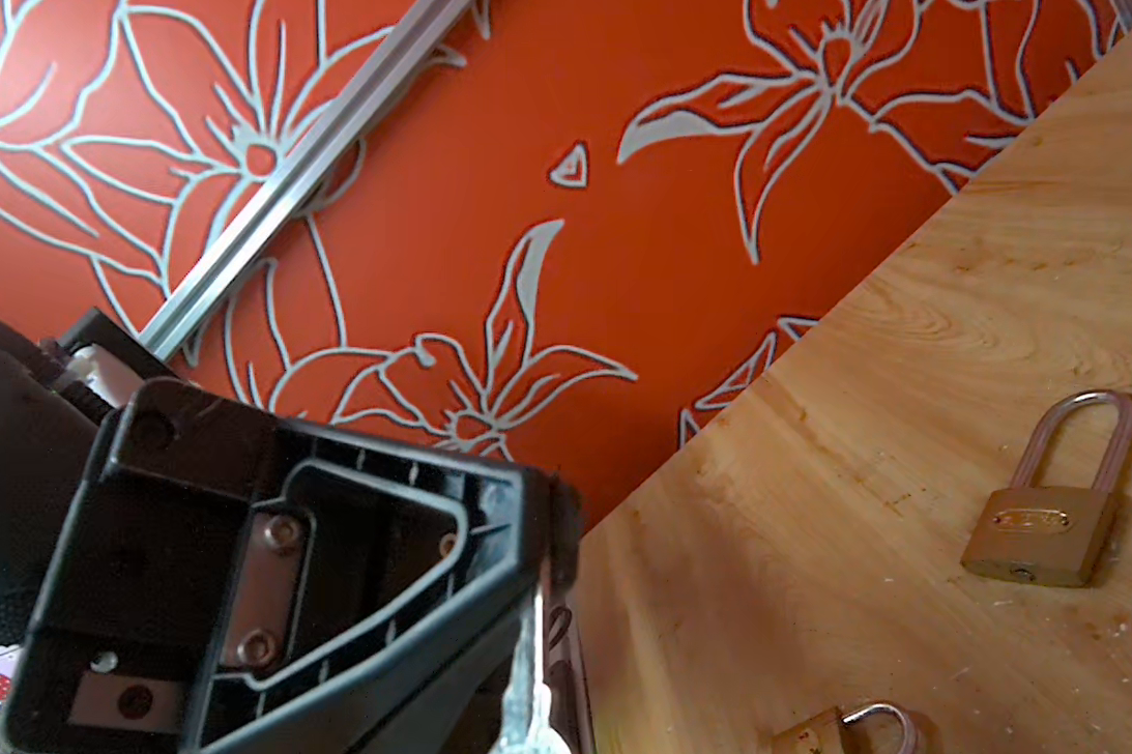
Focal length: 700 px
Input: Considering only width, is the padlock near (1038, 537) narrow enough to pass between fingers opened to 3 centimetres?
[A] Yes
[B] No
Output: [B] No
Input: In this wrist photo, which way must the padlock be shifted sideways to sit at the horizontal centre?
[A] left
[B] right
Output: [A] left
